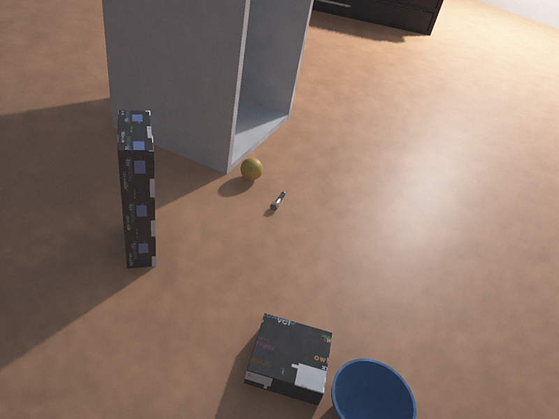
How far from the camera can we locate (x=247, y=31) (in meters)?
0.893

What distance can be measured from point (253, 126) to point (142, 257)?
43.2 centimetres

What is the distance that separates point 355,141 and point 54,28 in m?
0.879

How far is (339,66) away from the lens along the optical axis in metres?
1.305

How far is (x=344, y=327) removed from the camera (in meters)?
0.538

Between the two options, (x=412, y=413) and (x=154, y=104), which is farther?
(x=154, y=104)

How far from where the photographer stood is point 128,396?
0.427 m

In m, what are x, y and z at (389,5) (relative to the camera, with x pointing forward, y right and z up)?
(1.744, 0.454, 0.843)

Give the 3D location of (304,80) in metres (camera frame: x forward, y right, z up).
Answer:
(1.166, 0.068, 0.356)

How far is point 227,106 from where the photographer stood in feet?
2.231

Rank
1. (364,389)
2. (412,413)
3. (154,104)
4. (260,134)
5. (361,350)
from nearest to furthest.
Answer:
(412,413)
(364,389)
(361,350)
(154,104)
(260,134)

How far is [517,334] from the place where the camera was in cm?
57.9

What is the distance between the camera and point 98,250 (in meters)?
0.569

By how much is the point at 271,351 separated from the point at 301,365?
0.036 metres

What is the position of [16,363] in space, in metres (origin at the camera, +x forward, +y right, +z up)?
(0.433, -0.270, -0.158)

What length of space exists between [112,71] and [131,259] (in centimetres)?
37.9

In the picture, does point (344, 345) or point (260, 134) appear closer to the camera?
point (344, 345)

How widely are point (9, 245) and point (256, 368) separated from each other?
364mm

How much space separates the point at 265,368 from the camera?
0.446 meters

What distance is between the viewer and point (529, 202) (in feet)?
2.816

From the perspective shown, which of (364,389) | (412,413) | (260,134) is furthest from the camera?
(260,134)

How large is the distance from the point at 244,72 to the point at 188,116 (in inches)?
10.94

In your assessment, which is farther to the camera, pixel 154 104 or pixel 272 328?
pixel 154 104
